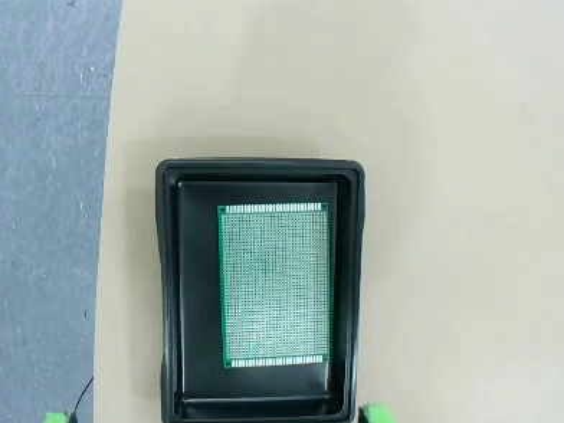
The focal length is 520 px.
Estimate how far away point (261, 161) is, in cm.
33.1
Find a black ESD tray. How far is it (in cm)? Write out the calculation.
Position in the image: (207, 396)
Opposite edges: (163, 294), (358, 294)
Size in the image = 358 - 163 = 195 px
Actual size ~ 13.2 cm
Depth = focal length * actual size / size in the image = 520 * 13.2 / 195 = 35.2 cm
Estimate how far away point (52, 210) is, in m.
1.22
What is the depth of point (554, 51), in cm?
35.7
